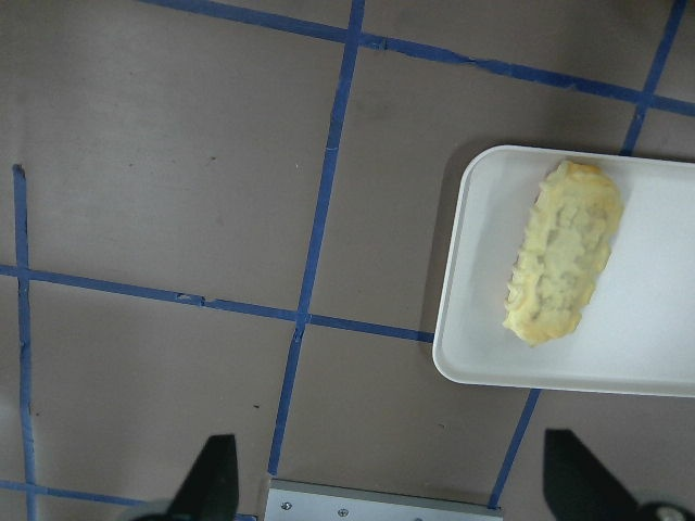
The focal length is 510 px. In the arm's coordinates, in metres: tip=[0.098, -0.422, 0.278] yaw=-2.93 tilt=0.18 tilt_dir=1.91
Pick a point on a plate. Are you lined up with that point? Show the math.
Plate: pixel (631, 344)
Spot straight below the gripper: (355, 232)
Offset right in the picture ≈ 0.258 m
Offset up in the picture ≈ -0.116 m
Picture right, in the arm's axes = (cos(yaw), sin(yaw)) = (cos(-2.93), sin(-2.93)) = (-0.978, -0.210)
Picture up, in the arm's axes = (-sin(yaw), cos(yaw)) = (0.210, -0.978)
Move = offset right × picture right + offset up × picture up = 0.258 × (-0.978, -0.210) + (-0.116) × (0.210, -0.978) = (-0.277, 0.059) m
Target = tip + move = (0.098, -0.422) + (-0.277, 0.059) = (-0.179, -0.363) m
Length of the move = √((-0.277)² + 0.059²) = 0.283 m
Lined up (within 0.02 m)? 0.283 ≥ 0.02, so no
